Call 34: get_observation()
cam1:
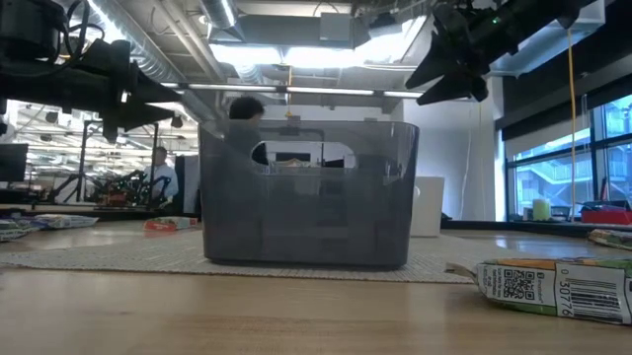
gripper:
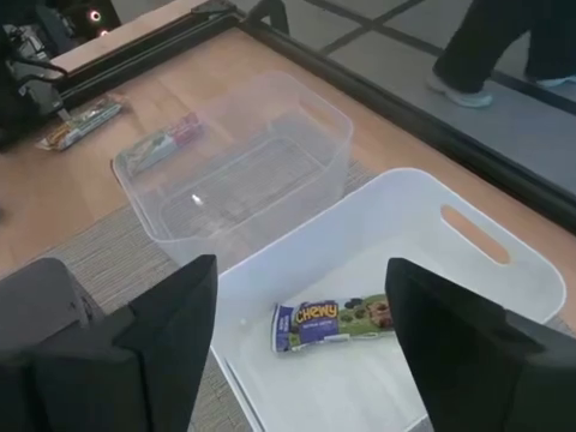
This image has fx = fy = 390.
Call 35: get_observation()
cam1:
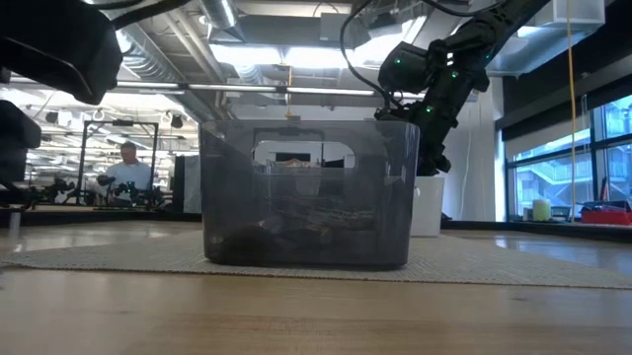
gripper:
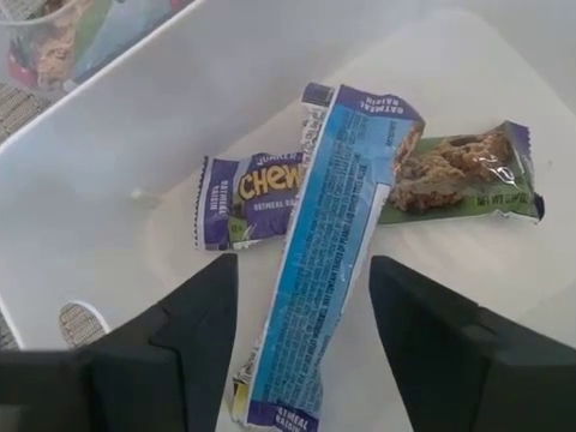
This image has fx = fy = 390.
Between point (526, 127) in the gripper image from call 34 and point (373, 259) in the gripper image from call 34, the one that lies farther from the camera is point (526, 127) in the gripper image from call 34.
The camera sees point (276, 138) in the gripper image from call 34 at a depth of 0.468m.
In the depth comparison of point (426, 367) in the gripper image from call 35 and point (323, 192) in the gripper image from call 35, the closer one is point (426, 367) in the gripper image from call 35.
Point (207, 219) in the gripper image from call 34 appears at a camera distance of 0.404m.
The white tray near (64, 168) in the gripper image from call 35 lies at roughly 0.115m from the camera.
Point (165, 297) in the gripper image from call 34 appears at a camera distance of 0.077m.
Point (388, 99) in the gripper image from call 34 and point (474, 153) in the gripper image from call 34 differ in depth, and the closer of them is point (474, 153) in the gripper image from call 34.
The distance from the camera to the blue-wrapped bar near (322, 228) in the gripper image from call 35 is 0.127m.
